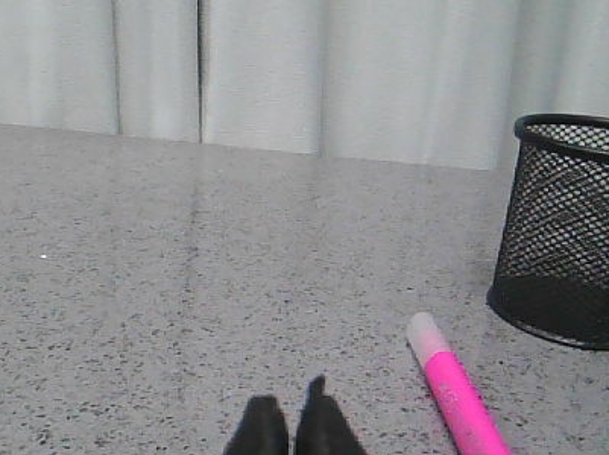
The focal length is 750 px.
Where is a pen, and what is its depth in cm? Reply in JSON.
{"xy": [474, 428], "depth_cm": 26.8}
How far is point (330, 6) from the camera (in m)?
0.64
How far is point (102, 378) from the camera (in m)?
0.30
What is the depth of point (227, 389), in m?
0.30
